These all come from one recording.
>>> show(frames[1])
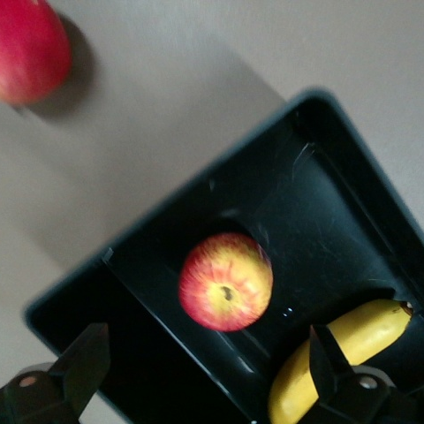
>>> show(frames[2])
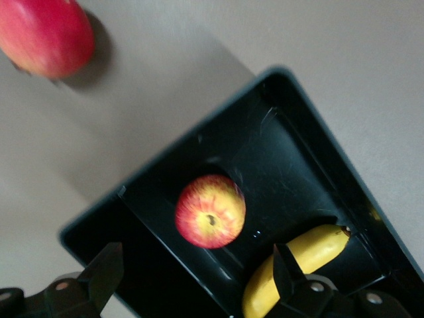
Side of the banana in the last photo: right.
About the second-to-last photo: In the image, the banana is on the right.
